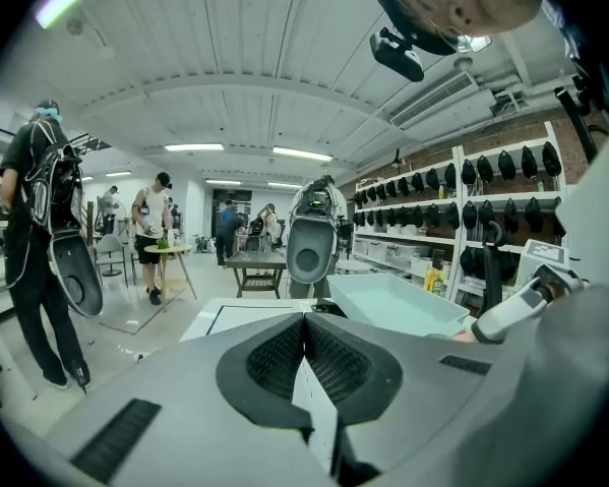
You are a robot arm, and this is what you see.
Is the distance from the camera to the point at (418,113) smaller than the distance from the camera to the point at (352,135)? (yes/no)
yes
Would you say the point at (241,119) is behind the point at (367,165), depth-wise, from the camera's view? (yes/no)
no
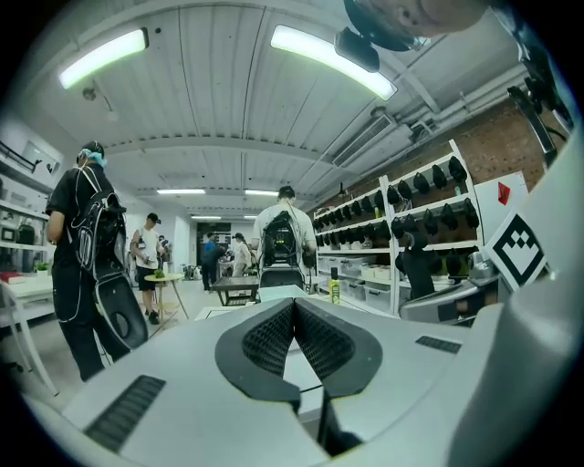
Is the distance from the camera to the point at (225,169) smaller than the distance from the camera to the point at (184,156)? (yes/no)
no
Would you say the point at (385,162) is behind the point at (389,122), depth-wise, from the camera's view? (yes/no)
yes
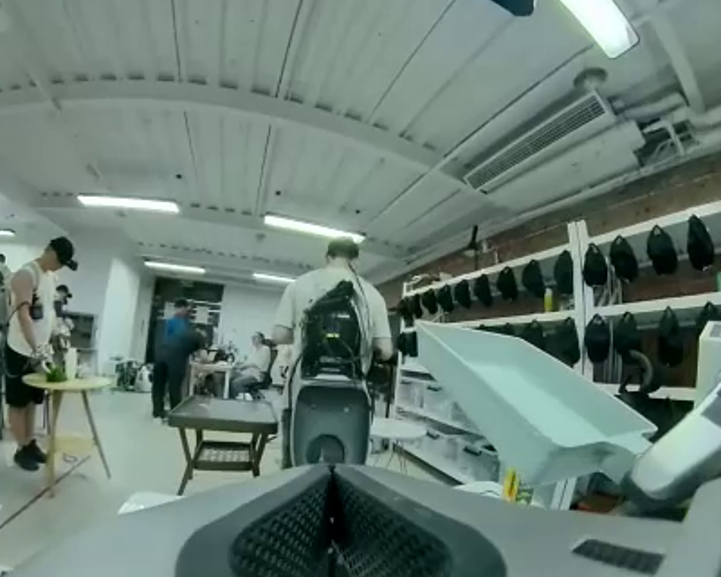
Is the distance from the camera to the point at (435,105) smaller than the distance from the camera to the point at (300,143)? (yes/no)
yes
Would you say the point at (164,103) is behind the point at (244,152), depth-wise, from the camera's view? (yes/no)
no
